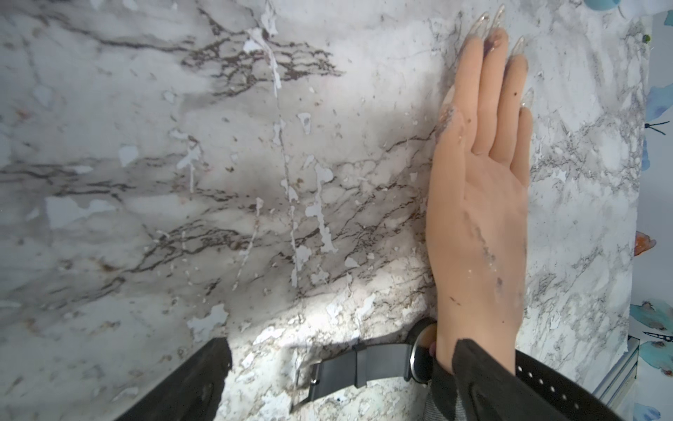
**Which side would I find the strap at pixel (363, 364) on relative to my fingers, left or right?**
Right.

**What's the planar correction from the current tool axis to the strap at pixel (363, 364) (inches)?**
0.5 in right, then 1.9 in down.

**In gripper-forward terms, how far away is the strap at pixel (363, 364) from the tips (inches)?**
0.9 in.

